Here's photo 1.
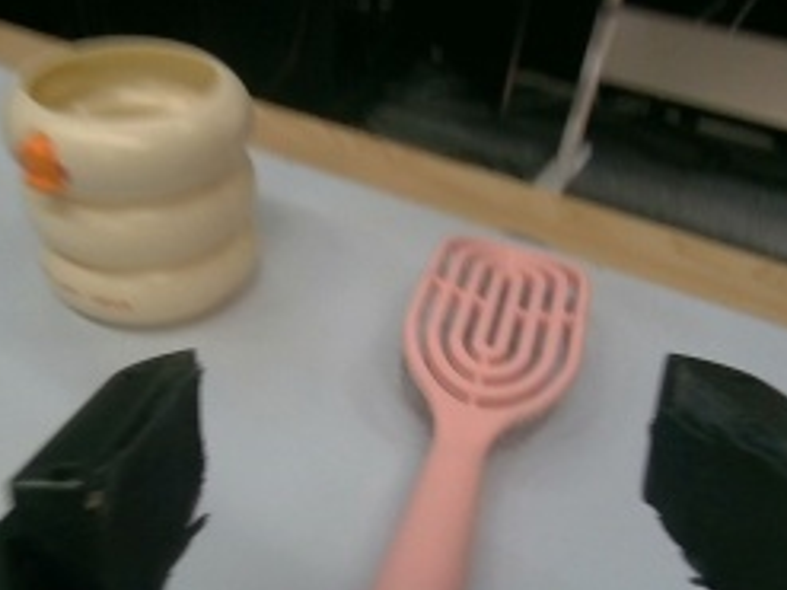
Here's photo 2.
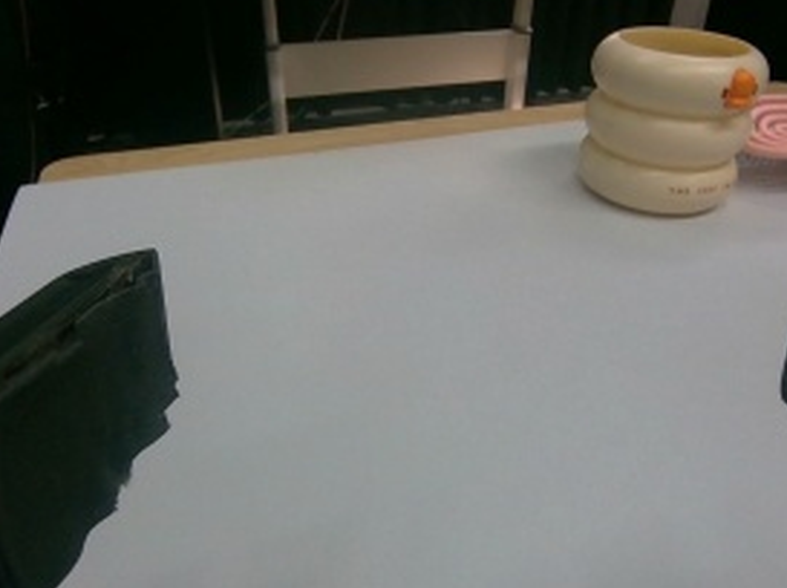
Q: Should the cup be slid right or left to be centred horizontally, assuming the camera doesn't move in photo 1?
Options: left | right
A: right
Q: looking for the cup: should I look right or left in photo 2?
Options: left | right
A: right
